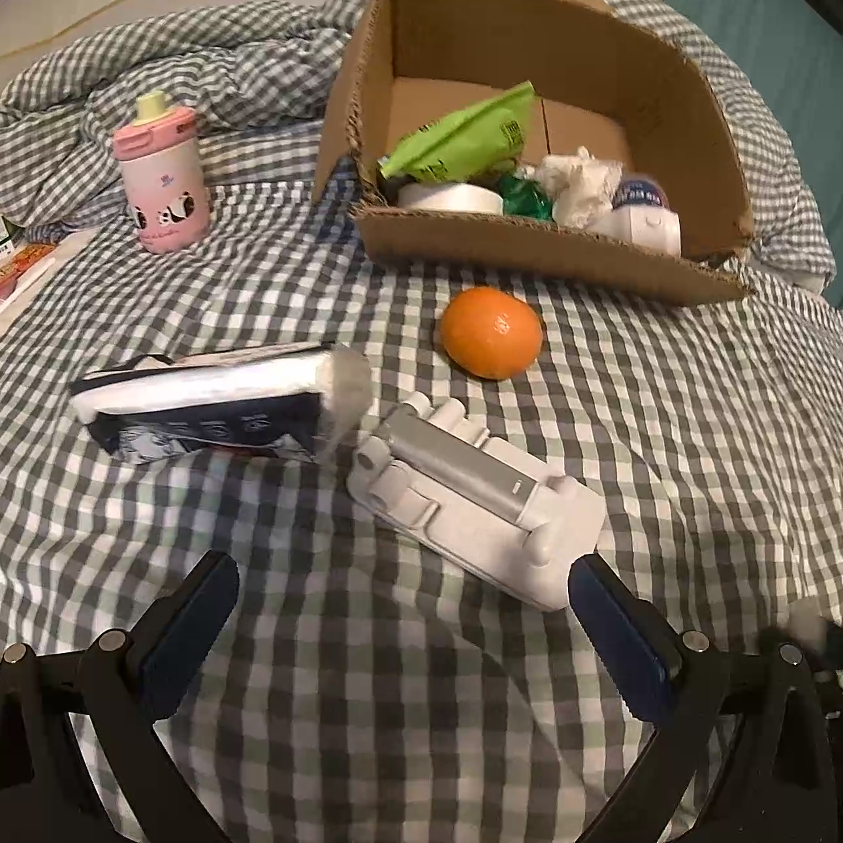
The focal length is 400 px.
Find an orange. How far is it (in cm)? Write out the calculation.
Position in the image: (491, 332)
Opposite edges: (442, 312), (537, 357)
Size in the image = sqrt((537 - 442)**2 + (357 - 312)**2) = 105 px
True size ~ 5.4 cm
Distance = focal length * true size / size in the image = 400 * 5.4 / 105 = 20.6 cm
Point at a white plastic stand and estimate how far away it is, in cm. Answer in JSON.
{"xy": [473, 510], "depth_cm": 15.5}
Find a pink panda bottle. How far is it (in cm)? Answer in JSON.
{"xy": [161, 184], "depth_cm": 25.4}
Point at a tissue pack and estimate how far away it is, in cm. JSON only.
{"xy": [215, 406], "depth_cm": 13.0}
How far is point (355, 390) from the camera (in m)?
0.158
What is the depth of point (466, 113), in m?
0.177
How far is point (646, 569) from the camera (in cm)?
15.6
